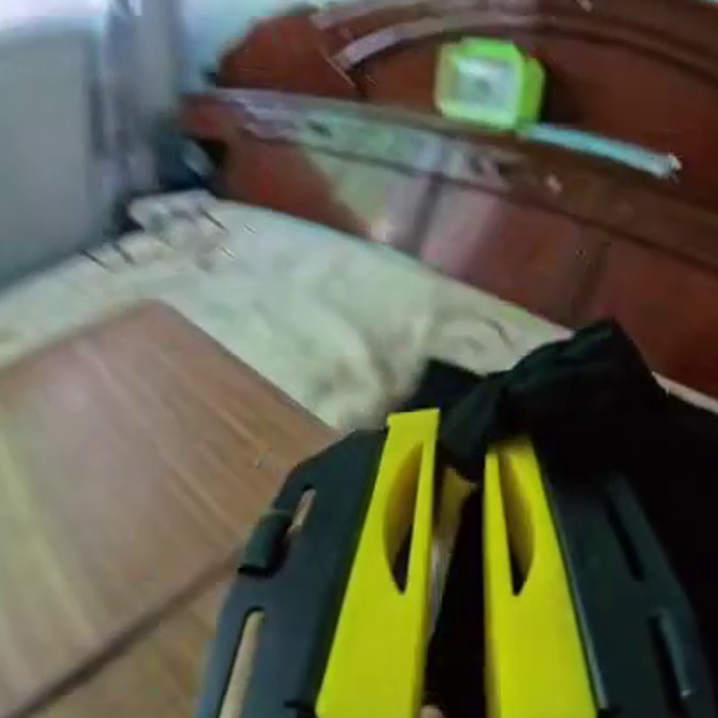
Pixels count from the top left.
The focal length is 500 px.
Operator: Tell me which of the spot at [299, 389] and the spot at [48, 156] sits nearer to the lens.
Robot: Looks like the spot at [299, 389].
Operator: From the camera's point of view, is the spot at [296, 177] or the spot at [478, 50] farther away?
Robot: The spot at [296, 177] is the farther one.
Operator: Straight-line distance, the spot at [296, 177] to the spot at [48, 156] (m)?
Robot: Best guess: 1.298 m.
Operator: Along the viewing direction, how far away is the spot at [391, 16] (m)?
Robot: 1.088 m or so.
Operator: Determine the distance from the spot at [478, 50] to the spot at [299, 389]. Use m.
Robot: About 0.749 m apart.
